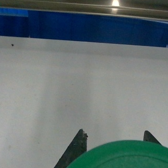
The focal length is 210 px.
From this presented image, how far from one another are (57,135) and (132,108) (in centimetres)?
11.6

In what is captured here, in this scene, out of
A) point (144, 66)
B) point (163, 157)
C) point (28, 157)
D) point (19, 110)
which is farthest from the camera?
point (144, 66)

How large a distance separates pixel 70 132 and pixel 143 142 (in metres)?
0.194

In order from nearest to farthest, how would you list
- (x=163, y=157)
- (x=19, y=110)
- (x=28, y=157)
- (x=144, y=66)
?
(x=163, y=157) < (x=28, y=157) < (x=19, y=110) < (x=144, y=66)

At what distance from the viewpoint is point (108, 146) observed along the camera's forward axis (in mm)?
77

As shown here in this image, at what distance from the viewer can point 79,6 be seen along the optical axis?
319mm

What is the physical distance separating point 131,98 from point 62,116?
0.354 ft

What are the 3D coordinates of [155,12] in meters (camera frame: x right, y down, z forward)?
(0.109, -0.108, 0.316)

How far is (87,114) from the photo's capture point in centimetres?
29.4

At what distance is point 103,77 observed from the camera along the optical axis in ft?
1.134

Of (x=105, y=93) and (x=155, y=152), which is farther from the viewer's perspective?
(x=105, y=93)

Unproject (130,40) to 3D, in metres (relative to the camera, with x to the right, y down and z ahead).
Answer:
(0.155, -0.144, 0.692)

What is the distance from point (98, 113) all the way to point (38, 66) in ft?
0.446

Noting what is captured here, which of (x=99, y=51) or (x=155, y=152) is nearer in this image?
(x=155, y=152)

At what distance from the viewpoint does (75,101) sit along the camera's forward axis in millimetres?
308

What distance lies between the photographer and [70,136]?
0.883 ft

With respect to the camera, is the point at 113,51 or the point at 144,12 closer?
the point at 144,12

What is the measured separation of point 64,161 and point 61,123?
18.0cm

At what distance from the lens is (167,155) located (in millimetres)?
84

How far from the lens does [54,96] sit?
314 mm

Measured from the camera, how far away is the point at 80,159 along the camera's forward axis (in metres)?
0.077

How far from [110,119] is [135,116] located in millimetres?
37

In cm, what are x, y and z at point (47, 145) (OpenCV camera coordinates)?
(-4.6, 7.6, 26.0)
